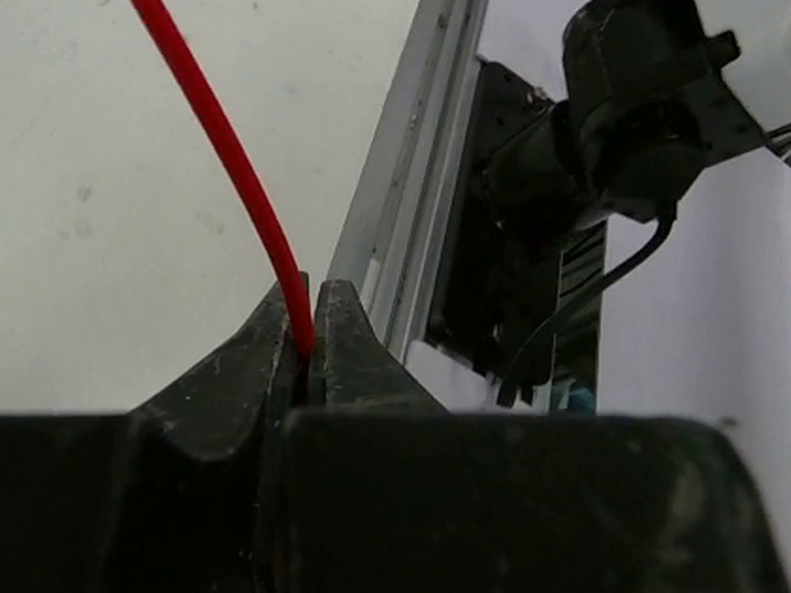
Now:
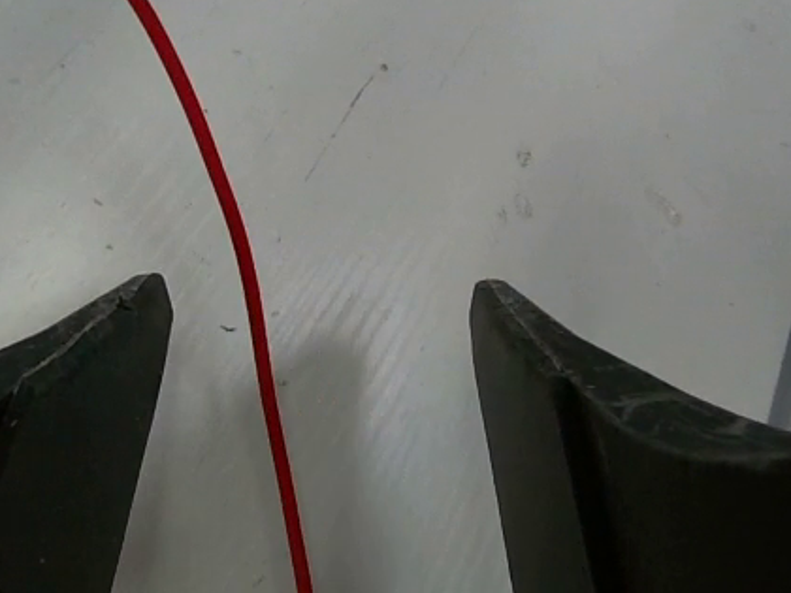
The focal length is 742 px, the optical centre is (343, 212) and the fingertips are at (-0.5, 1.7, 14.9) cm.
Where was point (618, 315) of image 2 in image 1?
[165, 302]
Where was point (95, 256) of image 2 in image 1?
out of view
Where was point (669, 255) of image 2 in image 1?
[212, 255]
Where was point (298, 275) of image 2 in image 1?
out of view
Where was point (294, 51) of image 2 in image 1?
out of view
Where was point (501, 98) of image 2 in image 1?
[67, 152]
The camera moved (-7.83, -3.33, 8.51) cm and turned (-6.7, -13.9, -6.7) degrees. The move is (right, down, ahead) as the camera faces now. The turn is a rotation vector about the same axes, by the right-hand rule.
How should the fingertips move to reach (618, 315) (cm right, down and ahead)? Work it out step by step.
In image 1: (165, 302)
Lens distortion: small
With the camera's turn undone = (165, 302) rotated by (6.7, 13.9, 6.7) degrees = (345, 203)
Shift in x = 345 - 618 = -273 px
Pixels from centre = 345 - 343 = 2 px
Depth = (focal length * move right - pixels from centre * move ahead) / shift = (742 * (-7.83) - 2 * 8.51) / (-273) = (-5809.86 - 17.02) / (-273) = -5826.88 / (-273) = 21.3 cm
Right of the camera = (x - centre x) * depth / focal length = (618 - 343) * 21.3 / 742 = 7.9 cm
Down from the camera = (y - centre y) * depth / focal length = (315 - 212) * 21.3 / 742 = 3.0 cm
Offset = (right, down, depth) - fingertips = (7.9, 3.0, 21.3) - (-0.5, 1.7, 14.9) = (8.4, 1.3, 6.4) cm
Would the fingertips close on that exact spot? no
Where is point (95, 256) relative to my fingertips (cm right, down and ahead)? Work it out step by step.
In image 1: out of view, so can't triangulate
Depth ~ 16.3 cm
Right of the camera = (x - centre x) * depth / focal length = (95 - 343) * 16.3 / 742 = -5.4 cm
Down from the camera = (y - centre y) * depth / focal length = (256 - 212) * 16.3 / 742 = 1.0 cm
Offset = (right, down, depth) - fingertips = (-5.4, 1.0, 16.3) - (-0.5, 1.7, 14.9) = (-4.9, -0.7, 1.4) cm
Would the fingertips close on that exact spot? maybe
